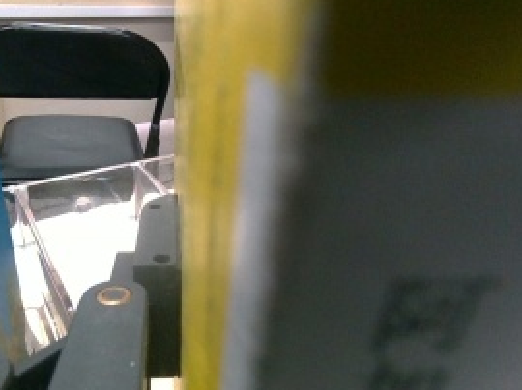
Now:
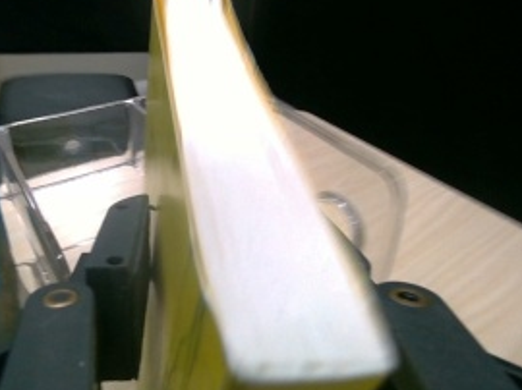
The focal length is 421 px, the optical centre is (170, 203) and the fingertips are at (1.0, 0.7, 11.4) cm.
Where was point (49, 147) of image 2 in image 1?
[62, 203]
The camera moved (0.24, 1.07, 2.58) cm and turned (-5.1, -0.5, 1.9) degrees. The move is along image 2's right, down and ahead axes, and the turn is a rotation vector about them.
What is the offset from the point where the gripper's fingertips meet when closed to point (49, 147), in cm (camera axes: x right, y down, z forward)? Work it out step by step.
In image 1: (62, 203)
Lens distortion: small
Without the rotation = (62, 203) rotated by (5.1, 0.5, -1.9) degrees = (65, 169)
Disparity in y = 169 - 147 = 22 px
Pixels from centre = 169 - 203 = -34 px
Depth = (focal length × move down - pixels from centre × move ahead) / disparity = (421 × 1.07 - (-34) × 2.58) / 22 = (450.47 - (-87.72)) / 22 = 538.19 / 22 = 24.5 cm
Right of the camera = (x - centre x) × depth / focal length = (49 - 170) × 24.5 / 421 = -7.0 cm
Down from the camera = (y - centre y) × depth / focal length = (147 - 203) × 24.5 / 421 = -3.3 cm
Offset = (right, down, depth) - fingertips = (-7.0, -3.3, 24.5) - (1.0, 0.7, 11.4) = (-8.0, -4.0, 13.1) cm
Between the fingers? no
